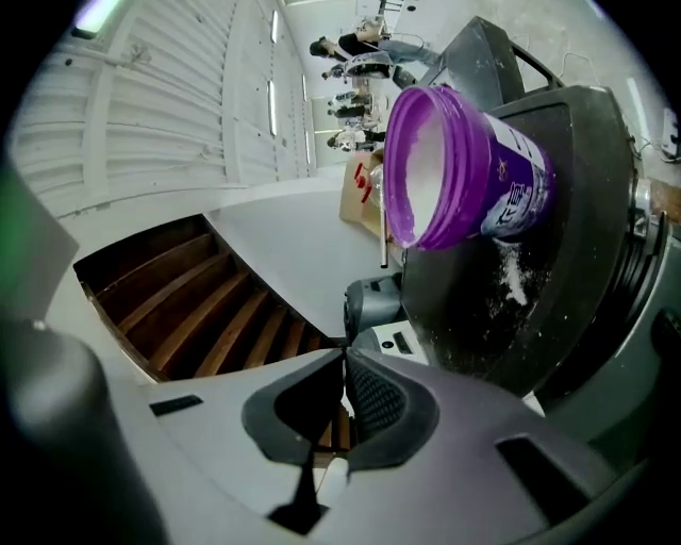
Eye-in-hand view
Looking through the camera, the surface at (282, 161) is about 10.9 ft away.
The surface at (380, 310) sits 3.7 ft from the camera.
The image puts the surface at (218, 271) at a depth of 4.0 ft.
The range from the camera to the surface at (361, 205) is 4.0 ft.
